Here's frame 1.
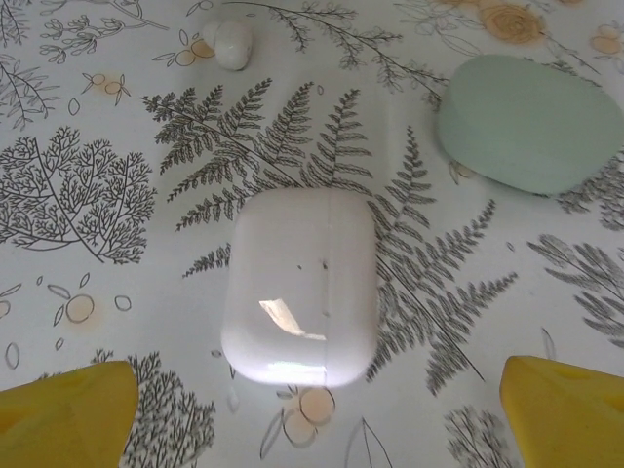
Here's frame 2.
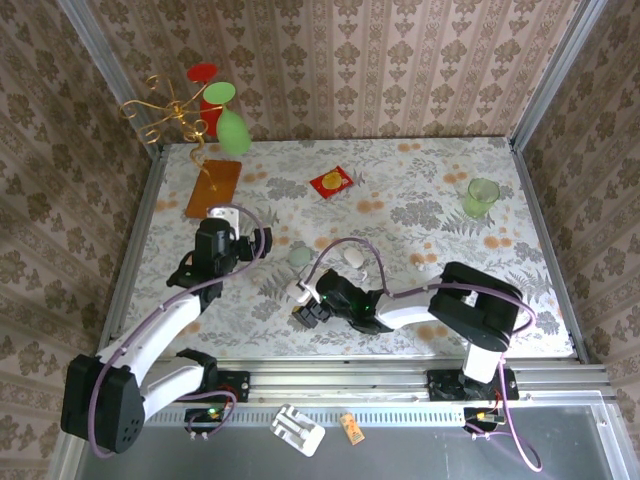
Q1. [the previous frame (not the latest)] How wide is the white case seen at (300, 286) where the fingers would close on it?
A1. ~4.6 cm.

